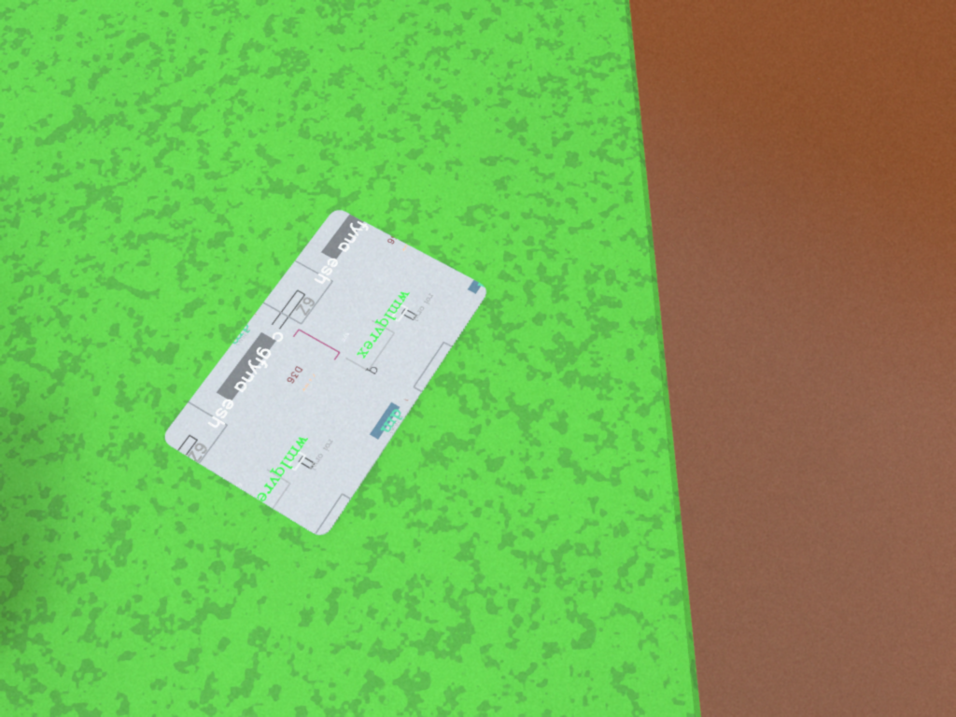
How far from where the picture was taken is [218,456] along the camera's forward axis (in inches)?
11.32

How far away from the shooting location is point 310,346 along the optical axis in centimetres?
30.0

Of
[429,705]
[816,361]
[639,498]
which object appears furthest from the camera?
[816,361]

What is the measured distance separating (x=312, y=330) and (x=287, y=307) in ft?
0.035

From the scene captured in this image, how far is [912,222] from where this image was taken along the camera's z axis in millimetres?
1255

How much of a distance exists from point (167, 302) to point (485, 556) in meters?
0.119

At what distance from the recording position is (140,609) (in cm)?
27.2

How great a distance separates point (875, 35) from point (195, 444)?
1.304m

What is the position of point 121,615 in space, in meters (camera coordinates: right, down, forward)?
(-0.091, 0.066, 0.272)

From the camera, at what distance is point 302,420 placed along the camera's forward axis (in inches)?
11.48

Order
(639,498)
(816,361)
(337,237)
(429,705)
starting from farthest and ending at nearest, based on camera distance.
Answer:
(816,361), (337,237), (639,498), (429,705)

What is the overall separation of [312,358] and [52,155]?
0.109 m

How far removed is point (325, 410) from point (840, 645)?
912 millimetres

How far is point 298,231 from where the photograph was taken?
317mm

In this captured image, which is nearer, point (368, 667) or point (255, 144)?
point (368, 667)

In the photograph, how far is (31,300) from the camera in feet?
1.010

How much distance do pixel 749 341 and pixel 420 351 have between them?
95.2cm

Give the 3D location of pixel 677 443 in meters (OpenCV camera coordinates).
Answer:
(0.216, 0.093, 1.148)

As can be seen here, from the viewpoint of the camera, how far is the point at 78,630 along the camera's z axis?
0.270 meters

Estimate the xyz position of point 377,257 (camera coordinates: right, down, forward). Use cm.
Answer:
(-3.0, -3.0, 31.2)

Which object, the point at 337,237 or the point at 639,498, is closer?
the point at 639,498

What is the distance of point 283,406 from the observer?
293 mm

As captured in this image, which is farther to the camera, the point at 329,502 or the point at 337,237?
the point at 337,237
